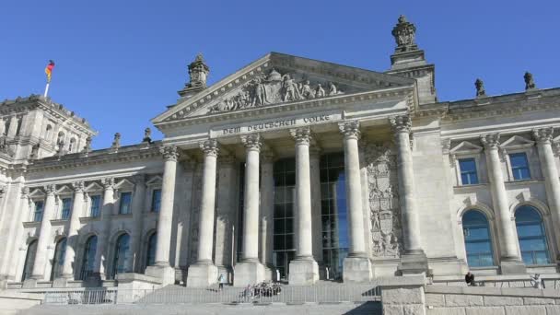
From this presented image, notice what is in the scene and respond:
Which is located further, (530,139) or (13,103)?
(13,103)

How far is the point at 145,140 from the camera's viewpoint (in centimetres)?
4147

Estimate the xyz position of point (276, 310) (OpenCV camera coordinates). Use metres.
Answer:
(-0.14, 6.61, 20.30)

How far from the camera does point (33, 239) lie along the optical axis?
42.4 m

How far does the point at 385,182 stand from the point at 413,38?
11.5 m

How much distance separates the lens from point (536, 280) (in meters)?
21.4

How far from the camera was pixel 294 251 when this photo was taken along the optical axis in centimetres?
3216

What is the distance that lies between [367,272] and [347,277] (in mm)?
1158

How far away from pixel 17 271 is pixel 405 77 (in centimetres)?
3659

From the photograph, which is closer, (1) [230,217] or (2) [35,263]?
(1) [230,217]

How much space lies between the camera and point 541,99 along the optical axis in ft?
99.7

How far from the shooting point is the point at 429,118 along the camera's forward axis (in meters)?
31.3

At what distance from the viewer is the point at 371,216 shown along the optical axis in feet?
97.5

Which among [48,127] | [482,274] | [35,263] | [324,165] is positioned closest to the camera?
[482,274]

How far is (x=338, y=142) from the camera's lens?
32844 millimetres

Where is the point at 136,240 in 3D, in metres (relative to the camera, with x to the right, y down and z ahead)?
(-11.34, 6.60, 37.25)

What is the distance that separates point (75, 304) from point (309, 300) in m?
12.3

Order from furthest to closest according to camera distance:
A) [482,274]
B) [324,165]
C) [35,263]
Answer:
1. [35,263]
2. [324,165]
3. [482,274]

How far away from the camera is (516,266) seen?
27.5 metres

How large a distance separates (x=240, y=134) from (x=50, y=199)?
71.2ft

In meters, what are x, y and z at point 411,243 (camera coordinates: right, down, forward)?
(7.34, 4.82, 26.31)

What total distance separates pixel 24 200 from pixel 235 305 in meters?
30.4
